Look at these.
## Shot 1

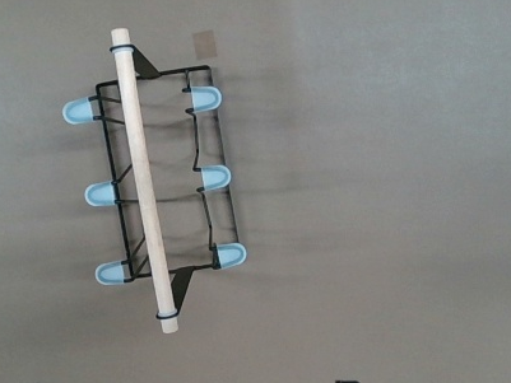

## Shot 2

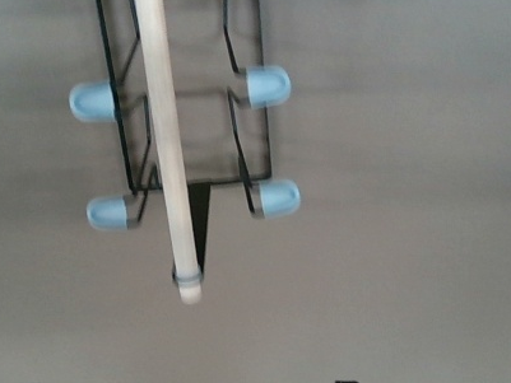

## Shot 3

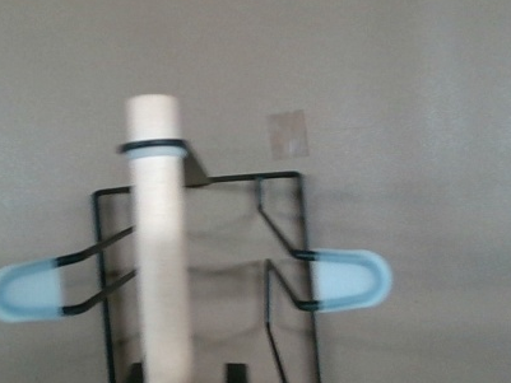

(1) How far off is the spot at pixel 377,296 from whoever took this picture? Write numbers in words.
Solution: one hundred sixty-four millimetres
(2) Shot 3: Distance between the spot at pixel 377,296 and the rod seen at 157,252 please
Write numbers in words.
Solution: seventy-five millimetres
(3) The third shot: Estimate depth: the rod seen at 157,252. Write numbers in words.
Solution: one hundred thirty-six millimetres
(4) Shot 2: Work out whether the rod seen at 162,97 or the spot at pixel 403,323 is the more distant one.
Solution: the spot at pixel 403,323
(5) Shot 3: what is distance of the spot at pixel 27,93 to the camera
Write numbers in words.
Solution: three hundred twelve millimetres
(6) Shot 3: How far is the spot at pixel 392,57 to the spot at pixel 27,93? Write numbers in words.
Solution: two hundred thirty-five millimetres
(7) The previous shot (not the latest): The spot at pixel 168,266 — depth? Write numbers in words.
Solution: four hundred ninety-four millimetres
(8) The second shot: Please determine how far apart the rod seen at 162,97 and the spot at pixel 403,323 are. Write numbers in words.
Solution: three hundred ninety-nine millimetres
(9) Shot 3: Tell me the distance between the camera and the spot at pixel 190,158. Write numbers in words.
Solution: two hundred seventy-six millimetres
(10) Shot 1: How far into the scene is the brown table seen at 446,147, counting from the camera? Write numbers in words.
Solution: five hundred eighty-one millimetres
